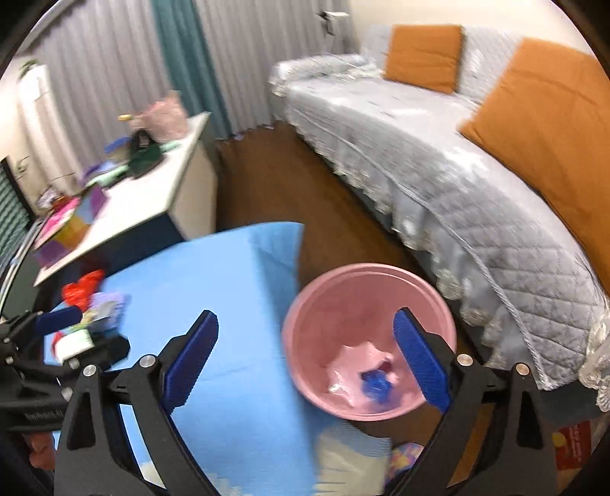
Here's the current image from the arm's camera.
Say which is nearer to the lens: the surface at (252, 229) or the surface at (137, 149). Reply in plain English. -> Out of the surface at (252, 229) and the surface at (137, 149), closest to the camera is the surface at (252, 229).
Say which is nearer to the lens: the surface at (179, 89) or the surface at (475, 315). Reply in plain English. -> Out of the surface at (179, 89) and the surface at (475, 315), closest to the camera is the surface at (475, 315).
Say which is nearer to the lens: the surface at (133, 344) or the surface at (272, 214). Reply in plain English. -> Out of the surface at (133, 344) and the surface at (272, 214), closest to the camera is the surface at (133, 344).
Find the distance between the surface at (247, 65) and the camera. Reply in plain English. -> The distance between the lens and the surface at (247, 65) is 1517 millimetres.
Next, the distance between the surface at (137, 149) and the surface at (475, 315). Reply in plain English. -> The surface at (475, 315) lies at a distance from the surface at (137, 149) of about 1067 millimetres.
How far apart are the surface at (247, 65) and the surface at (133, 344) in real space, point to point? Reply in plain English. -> Measured point to point, the surface at (247, 65) and the surface at (133, 344) are 2147 millimetres apart.
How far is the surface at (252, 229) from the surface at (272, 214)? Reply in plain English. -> The distance of the surface at (252, 229) from the surface at (272, 214) is about 547 millimetres.
